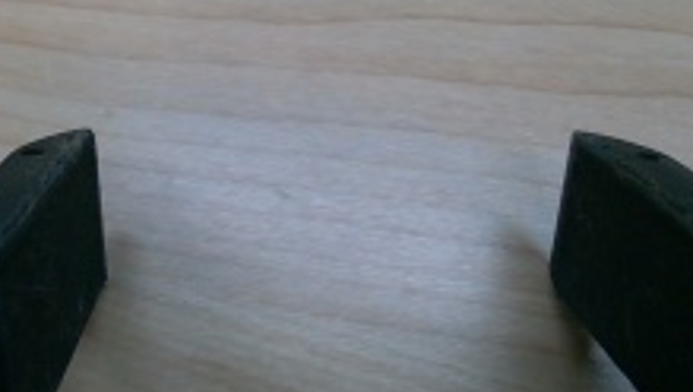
nearer the camera, point (605, 245) or point (498, 17) - point (605, 245)
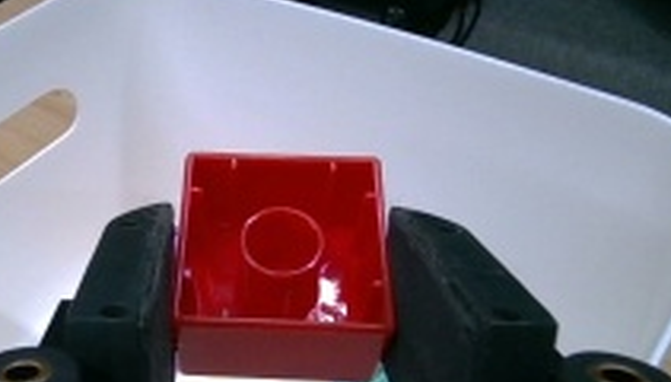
nearer the camera, the red block at pixel (284, 262) or point (138, 300) - point (138, 300)
